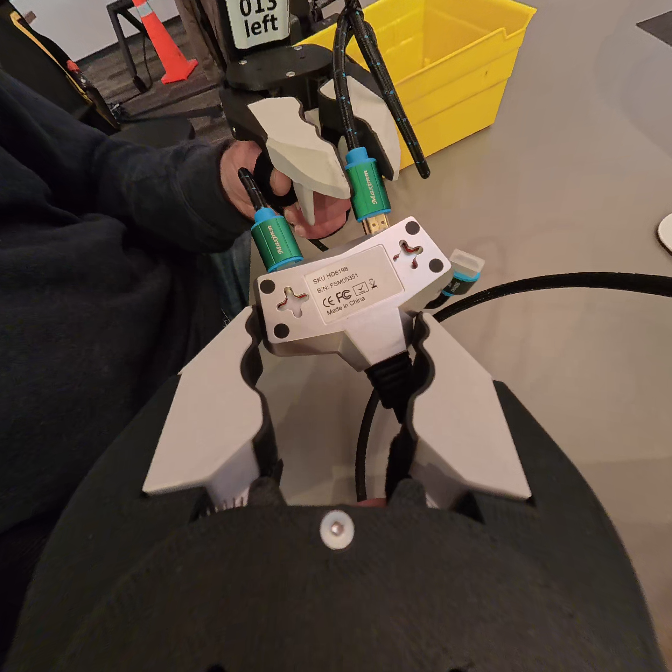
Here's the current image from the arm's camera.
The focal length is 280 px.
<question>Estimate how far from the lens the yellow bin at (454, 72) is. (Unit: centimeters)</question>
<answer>29.2 cm.</answer>
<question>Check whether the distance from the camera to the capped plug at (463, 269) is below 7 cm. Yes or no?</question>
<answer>no</answer>
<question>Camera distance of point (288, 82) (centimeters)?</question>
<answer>It's about 17.5 cm away.</answer>
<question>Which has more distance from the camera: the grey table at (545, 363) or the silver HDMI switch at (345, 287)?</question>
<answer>I think the grey table.</answer>
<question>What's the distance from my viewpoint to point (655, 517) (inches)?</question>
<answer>7.0 in from the camera.</answer>
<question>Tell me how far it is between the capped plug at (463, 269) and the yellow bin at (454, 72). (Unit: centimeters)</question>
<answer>Roughly 28.1 cm.</answer>
